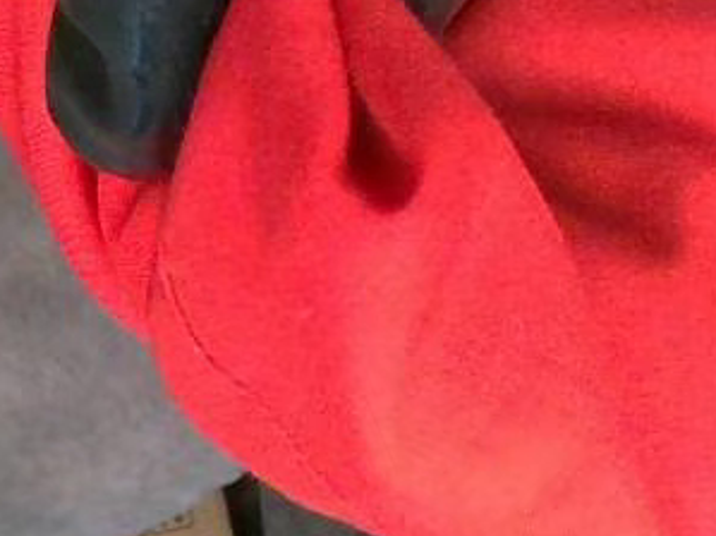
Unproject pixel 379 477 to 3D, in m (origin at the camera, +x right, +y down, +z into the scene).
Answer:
(0.001, 0.016, 0.073)

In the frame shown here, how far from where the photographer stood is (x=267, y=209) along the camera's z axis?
0.065 m

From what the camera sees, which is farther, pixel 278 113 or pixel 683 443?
pixel 683 443

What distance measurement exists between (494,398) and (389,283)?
1.3 centimetres

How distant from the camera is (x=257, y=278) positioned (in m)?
0.069

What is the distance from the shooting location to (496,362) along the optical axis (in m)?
0.071

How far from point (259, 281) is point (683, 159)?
47 mm

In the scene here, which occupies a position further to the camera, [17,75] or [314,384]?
[17,75]

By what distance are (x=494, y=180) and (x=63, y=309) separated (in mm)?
222

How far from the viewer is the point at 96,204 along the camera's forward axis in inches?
3.96

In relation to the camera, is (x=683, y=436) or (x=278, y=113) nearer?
(x=278, y=113)

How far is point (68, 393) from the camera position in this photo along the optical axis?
0.281 metres

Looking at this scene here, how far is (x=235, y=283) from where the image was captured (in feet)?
0.230

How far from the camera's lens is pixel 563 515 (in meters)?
0.080

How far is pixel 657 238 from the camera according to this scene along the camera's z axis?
94 mm

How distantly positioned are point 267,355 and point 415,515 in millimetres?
17

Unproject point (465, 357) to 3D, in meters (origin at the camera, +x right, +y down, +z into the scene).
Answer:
(0.007, 0.006, 0.070)

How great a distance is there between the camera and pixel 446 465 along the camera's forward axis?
0.073m

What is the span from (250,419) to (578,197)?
1.53 inches

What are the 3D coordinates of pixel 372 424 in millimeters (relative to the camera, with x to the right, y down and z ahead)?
(1, 11, 70)

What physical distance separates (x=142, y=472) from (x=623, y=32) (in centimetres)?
26.2
